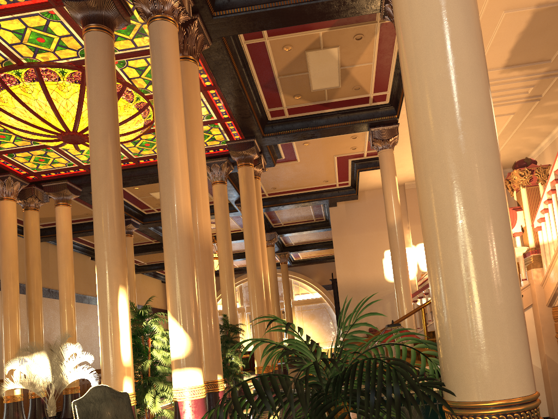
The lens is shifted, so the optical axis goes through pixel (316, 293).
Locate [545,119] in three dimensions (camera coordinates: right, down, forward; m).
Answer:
(5.87, -4.51, 12.28)

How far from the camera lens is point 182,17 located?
6.09m

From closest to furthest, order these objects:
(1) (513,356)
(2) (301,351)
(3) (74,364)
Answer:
(1) (513,356), (2) (301,351), (3) (74,364)

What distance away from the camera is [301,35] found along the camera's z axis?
25.2ft

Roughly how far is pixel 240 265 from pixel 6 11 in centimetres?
2022

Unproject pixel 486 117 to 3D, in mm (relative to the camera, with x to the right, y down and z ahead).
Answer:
(662, -699, 1872)

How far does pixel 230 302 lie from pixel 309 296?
1634cm

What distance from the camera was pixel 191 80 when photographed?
6.56 m

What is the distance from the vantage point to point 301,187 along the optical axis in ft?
48.9

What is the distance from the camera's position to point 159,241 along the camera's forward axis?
19.4 meters

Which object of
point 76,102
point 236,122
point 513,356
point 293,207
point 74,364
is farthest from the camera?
point 293,207

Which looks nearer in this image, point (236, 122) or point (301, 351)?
point (301, 351)

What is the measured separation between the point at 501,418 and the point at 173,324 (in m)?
4.30

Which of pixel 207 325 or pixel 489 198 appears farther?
pixel 207 325

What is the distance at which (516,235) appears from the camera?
20.1 feet

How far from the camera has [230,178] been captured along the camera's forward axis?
12.9 m

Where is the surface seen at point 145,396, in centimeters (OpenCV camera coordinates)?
(-208, 125, 580)

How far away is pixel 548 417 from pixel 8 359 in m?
10.7

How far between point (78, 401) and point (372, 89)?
8.16m

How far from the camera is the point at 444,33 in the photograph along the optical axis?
1.89m

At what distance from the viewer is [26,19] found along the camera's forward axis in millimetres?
6628

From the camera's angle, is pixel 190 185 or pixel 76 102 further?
pixel 76 102

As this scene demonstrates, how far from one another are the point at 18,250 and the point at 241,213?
729 cm
